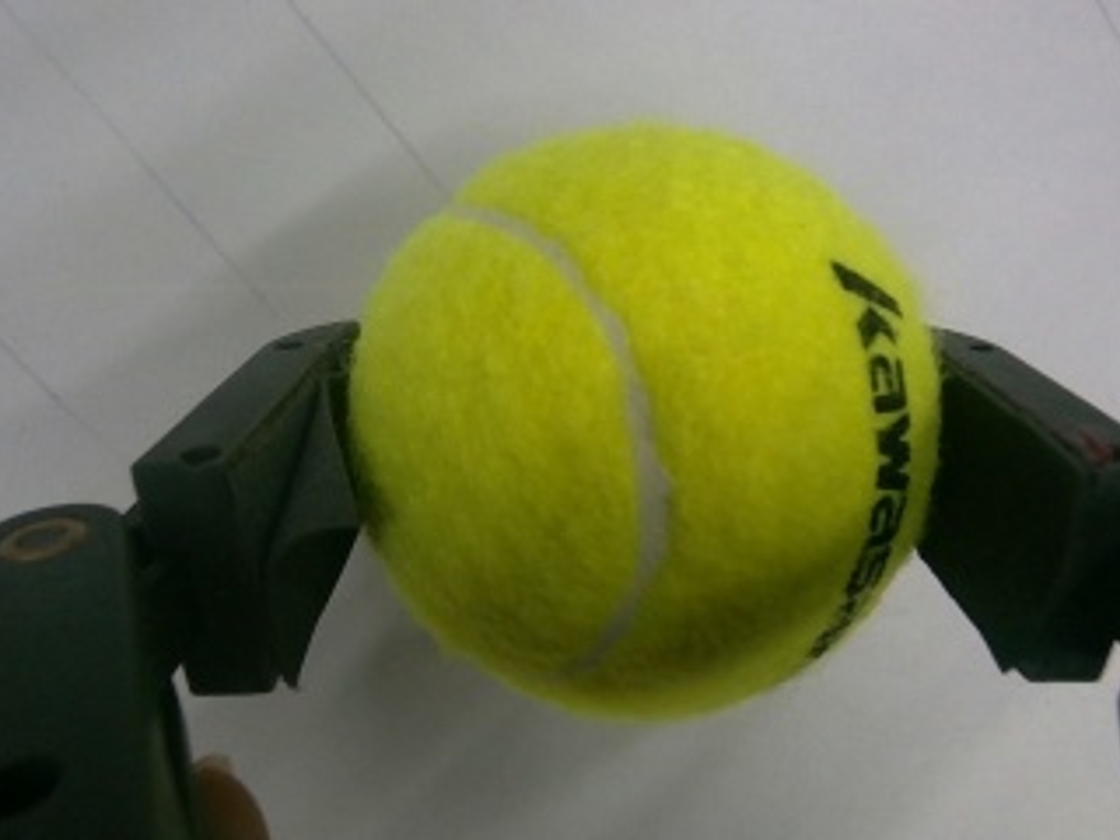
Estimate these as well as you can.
Q1. Could you tell me whether the tennis ball would fit into a gap 70 mm wide? Answer yes or no.
A1. yes

